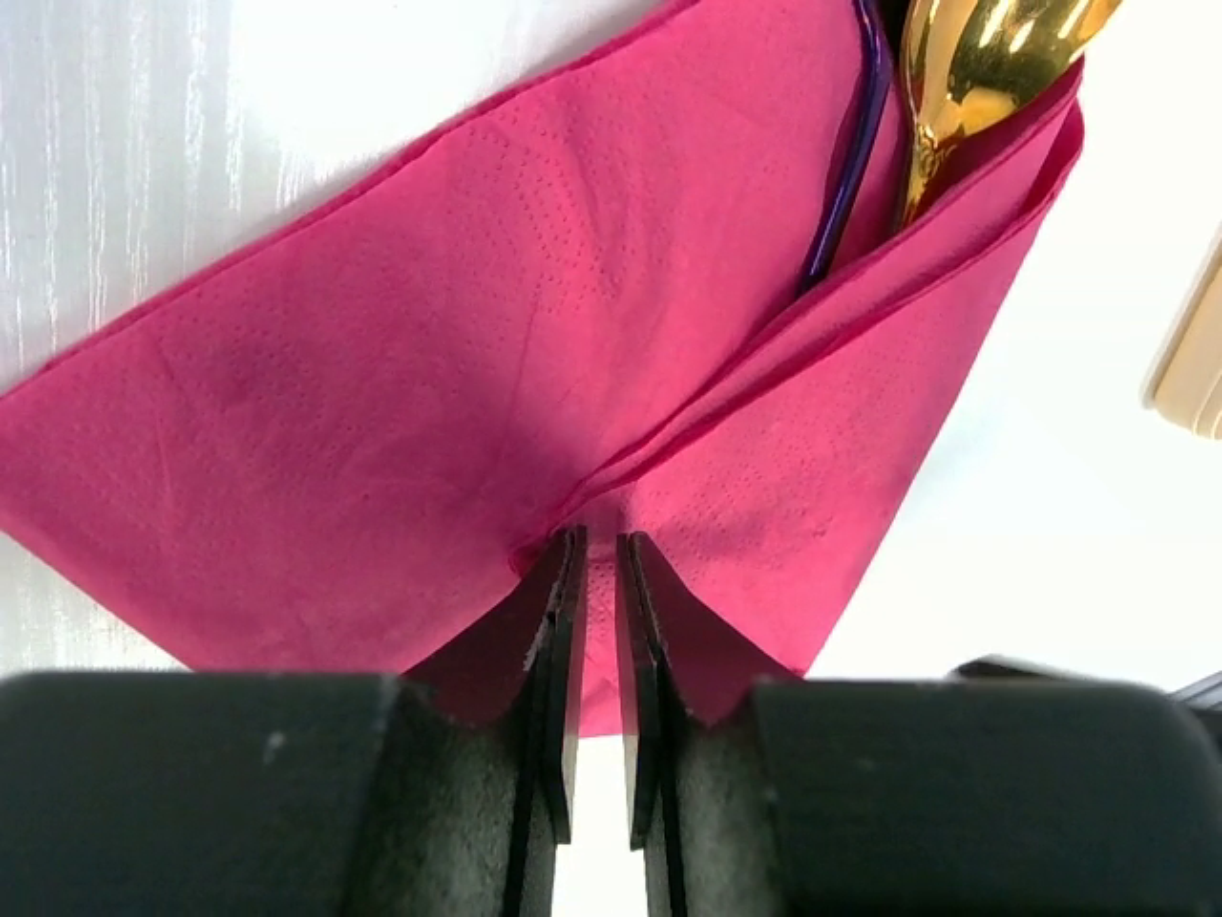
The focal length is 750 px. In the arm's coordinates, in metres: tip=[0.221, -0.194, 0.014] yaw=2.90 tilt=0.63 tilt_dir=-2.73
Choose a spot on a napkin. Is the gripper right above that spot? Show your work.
Napkin: pixel (319, 449)
Spot straight below the gripper: (593, 551)
Error right in the picture ≈ -0.045 m
Error up in the picture ≈ 0.034 m
Picture right, in the arm's axes = (cos(yaw), sin(yaw)) = (cos(2.90), sin(2.90)) = (-0.971, 0.239)
Picture up, in the arm's axes = (-sin(yaw), cos(yaw)) = (-0.239, -0.971)
Move = error right × picture right + error up × picture up = -0.045 × (-0.971, 0.239) + 0.034 × (-0.239, -0.971) = (0.036, -0.044) m
Goal = tip + move = (0.221, -0.194) + (0.036, -0.044) = (0.257, -0.238) m
Length of the move = √(0.036² + (-0.044)²) = 0.057 m
Lined up (within 0.02 m)? 0.057 ≥ 0.02, so no
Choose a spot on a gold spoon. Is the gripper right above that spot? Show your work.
Gold spoon: pixel (978, 58)
Spot straight below the gripper: (593, 551)
Error right in the picture ≈ 0.070 m
Error up in the picture ≈ 0.088 m
Picture right, in the arm's axes = (cos(yaw), sin(yaw)) = (cos(2.90), sin(2.90)) = (-0.971, 0.239)
Picture up, in the arm's axes = (-sin(yaw), cos(yaw)) = (-0.239, -0.971)
Move = error right × picture right + error up × picture up = 0.070 × (-0.971, 0.239) + 0.088 × (-0.239, -0.971) = (-0.089, -0.069) m
Goal = tip + move = (0.221, -0.194) + (-0.089, -0.069) = (0.132, -0.263) m
Length of the move = √((-0.089)² + (-0.069)²) = 0.113 m
Lined up (within 0.02 m)? 0.113 ≥ 0.02, so no
